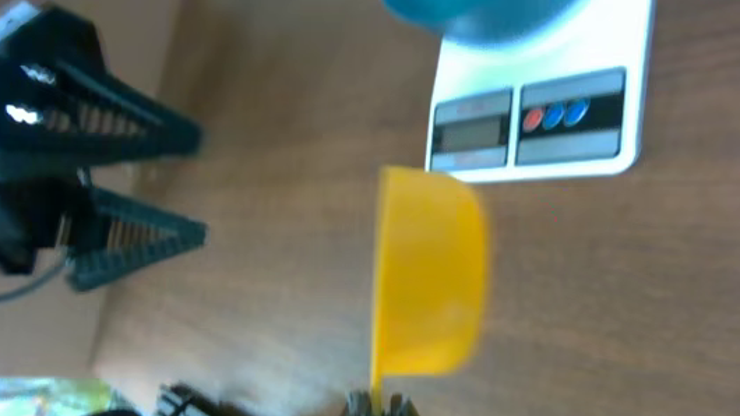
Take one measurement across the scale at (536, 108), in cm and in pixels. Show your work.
Real span ≈ 15.3 cm
Edge pixels: (434, 90), (644, 90)
Span in pixels = 644 − 434 = 210 px
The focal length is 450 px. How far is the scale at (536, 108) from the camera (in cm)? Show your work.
Depth = focal length × real span ÷ span in pixels = 450 × 15.3 ÷ 210 = 32.8 cm
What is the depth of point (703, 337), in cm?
23.4
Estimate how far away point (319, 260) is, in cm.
45.5
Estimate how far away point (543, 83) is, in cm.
30.3
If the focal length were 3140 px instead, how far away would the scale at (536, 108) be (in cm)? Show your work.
Depth = focal length × real span ÷ span in pixels = 3140 × 15.3 ÷ 210 = 228.8 cm
